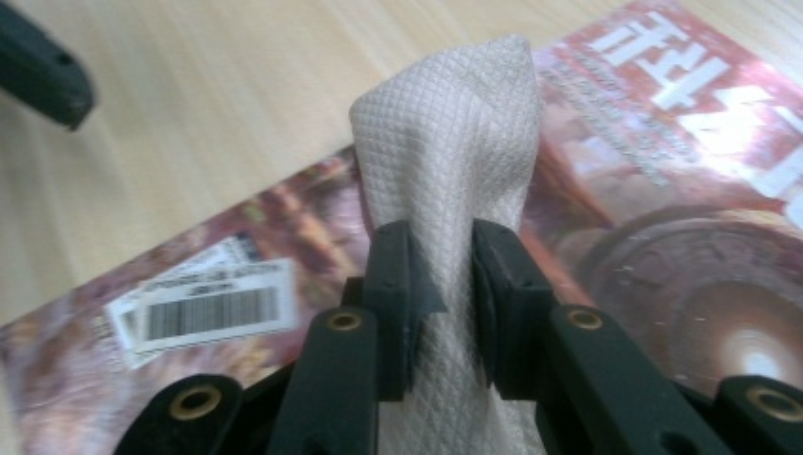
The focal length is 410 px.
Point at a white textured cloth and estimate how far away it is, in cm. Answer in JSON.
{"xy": [444, 124], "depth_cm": 8.8}
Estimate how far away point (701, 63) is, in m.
0.159
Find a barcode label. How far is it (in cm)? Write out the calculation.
Location: (222, 304)
Edges: (139, 317), (294, 292)
Apparent size = sqrt((294 - 139)^2 + (317 - 292)^2) = 157 px
True size ≈ 3.9 cm
Depth = focal length * true size / apparent size = 410 * 3.9 / 157 = 10.2 cm
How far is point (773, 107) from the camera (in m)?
0.150
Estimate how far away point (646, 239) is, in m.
0.124
